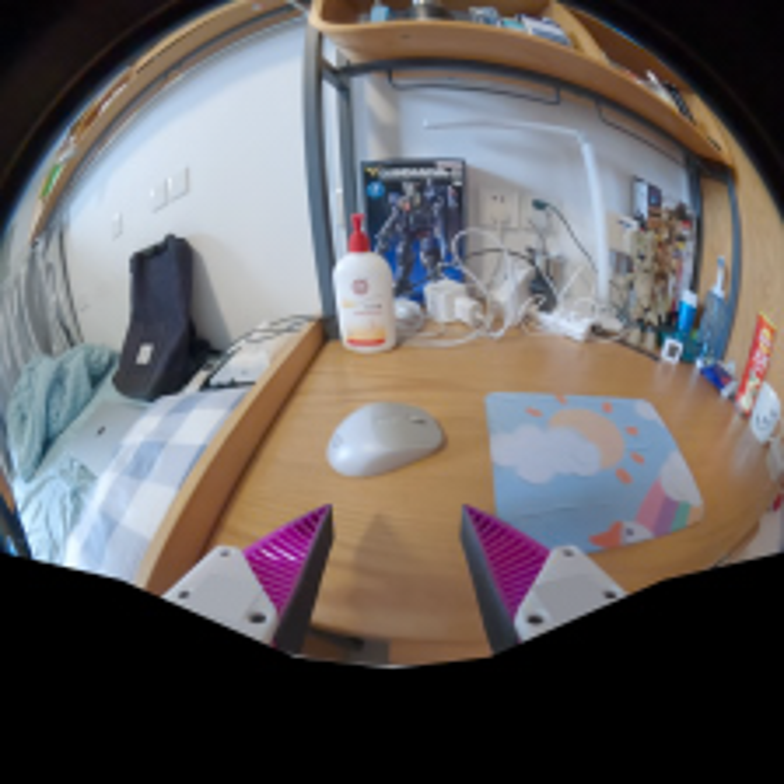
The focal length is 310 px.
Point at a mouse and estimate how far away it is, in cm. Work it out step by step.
Location: (372, 439)
Opposite edges: (331, 457), (431, 416)
Apparent size = sqrt((431 - 331)**2 + (457 - 416)**2) = 108 px
Physical size ~ 10.3 cm
Depth = focal length * physical size / apparent size = 310 * 10.3 / 108 = 29.6 cm
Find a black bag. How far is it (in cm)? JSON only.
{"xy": [162, 351], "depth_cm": 63.9}
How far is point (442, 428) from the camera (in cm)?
31.8
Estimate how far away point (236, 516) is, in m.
0.23
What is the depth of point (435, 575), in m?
0.19
